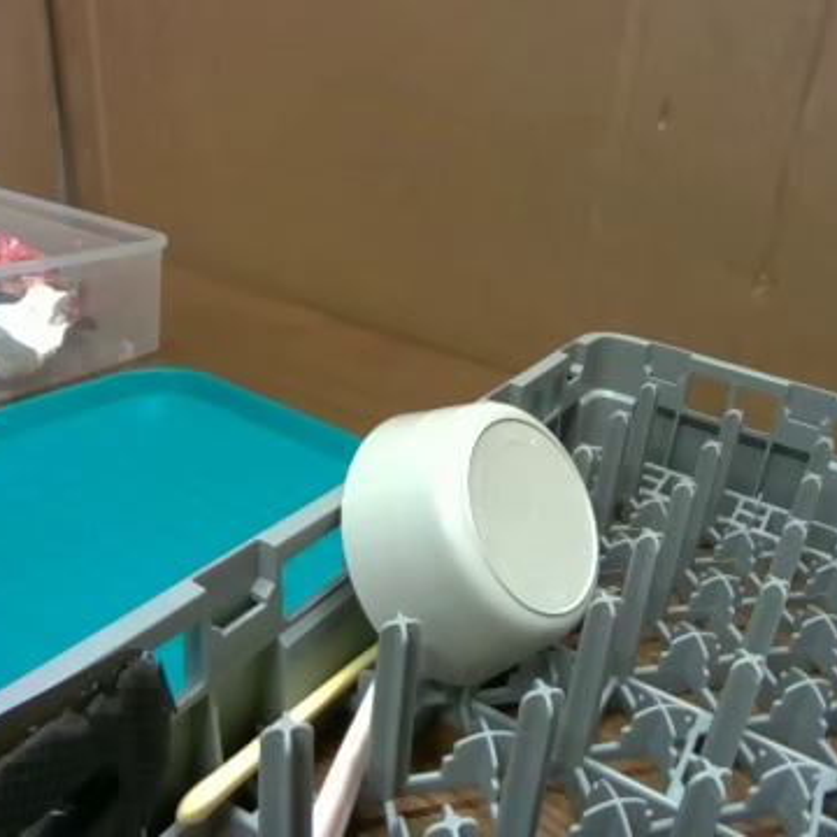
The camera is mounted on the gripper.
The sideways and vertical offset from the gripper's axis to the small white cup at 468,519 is 2.0 centimetres to the left and 7.5 centimetres down.
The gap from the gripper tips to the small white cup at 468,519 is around 17.6 centimetres.
